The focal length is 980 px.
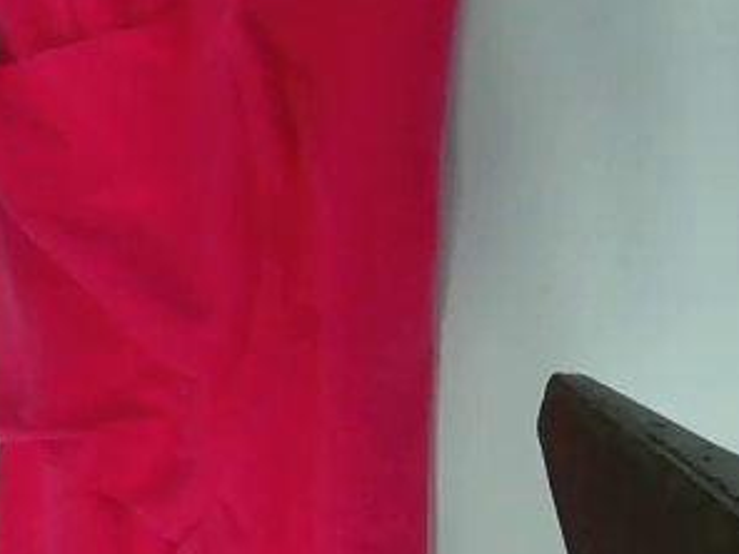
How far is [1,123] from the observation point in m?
0.334

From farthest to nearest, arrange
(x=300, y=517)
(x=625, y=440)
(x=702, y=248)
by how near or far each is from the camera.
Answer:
(x=300, y=517) → (x=702, y=248) → (x=625, y=440)

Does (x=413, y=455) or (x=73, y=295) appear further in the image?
(x=73, y=295)

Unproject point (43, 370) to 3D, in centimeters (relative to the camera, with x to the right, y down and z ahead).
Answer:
(-12.3, 3.5, 35.9)

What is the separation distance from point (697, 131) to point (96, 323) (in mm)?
210

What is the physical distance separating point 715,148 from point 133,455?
0.714ft

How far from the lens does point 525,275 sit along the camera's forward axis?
307 millimetres

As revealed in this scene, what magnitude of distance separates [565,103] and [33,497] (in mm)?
243

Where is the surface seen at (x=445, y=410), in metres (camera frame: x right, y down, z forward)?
(0.024, 0.043, 0.318)

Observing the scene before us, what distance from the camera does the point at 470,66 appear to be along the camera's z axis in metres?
0.307

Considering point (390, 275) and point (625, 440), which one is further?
point (390, 275)

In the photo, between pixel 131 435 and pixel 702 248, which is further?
pixel 131 435

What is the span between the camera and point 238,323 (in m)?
0.327

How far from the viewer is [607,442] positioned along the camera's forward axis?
4.97 inches

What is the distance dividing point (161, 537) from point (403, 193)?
153mm

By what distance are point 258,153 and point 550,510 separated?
14.4 centimetres

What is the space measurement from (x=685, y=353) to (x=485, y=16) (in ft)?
0.384

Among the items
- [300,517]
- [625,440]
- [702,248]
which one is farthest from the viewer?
[300,517]

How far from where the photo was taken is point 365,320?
1.029ft

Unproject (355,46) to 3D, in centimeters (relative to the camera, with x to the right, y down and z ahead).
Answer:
(-0.5, -7.2, 30.6)

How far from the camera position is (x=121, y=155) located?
0.339 meters

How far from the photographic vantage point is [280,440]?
1.067ft

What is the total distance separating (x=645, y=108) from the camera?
0.292 m
